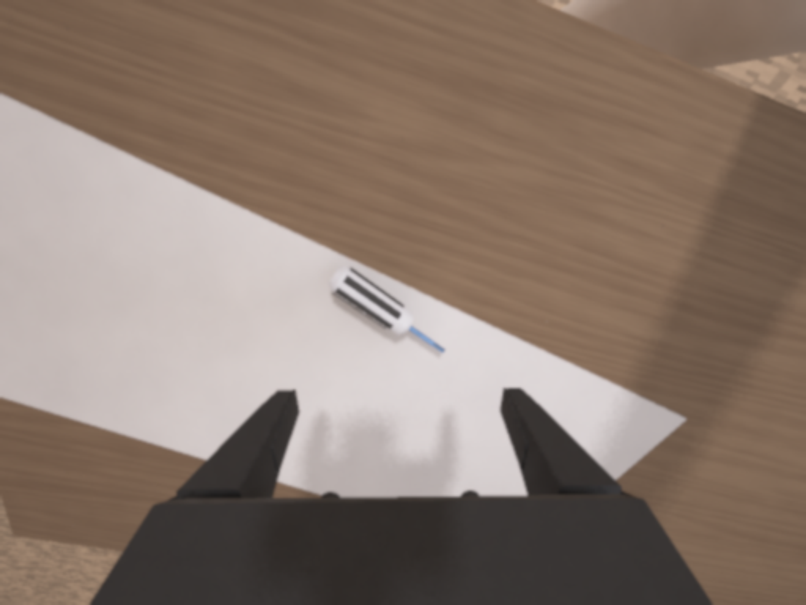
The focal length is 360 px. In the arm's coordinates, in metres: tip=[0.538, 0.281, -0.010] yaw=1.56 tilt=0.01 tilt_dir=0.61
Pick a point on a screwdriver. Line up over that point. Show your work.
Screwdriver: at (375, 303)
Where the gripper would land: (398, 308)
Error right in the image ≈ -0.013 m
Error up in the image ≈ 0.006 m
Image right, in the arm's axes = (cos(yaw), sin(yaw)) = (cos(1.56), sin(1.56)) = (0.011, 1.000)
Image up, in the arm's axes = (-sin(yaw), cos(yaw)) = (-1.000, 0.011)
Move = error right × image right + error up × image up = -0.013 × (0.011, 1.000) + 0.006 × (-1.000, 0.011) = (-0.006, -0.013) m
New position = tip + move = (0.538, 0.281) + (-0.006, -0.013) = (0.532, 0.268) m
Length of the move = √((-0.006)² + (-0.013)²) = 0.014 m
Lined up before moving (within 0.02 m)? 0.014 < 0.02, so yes
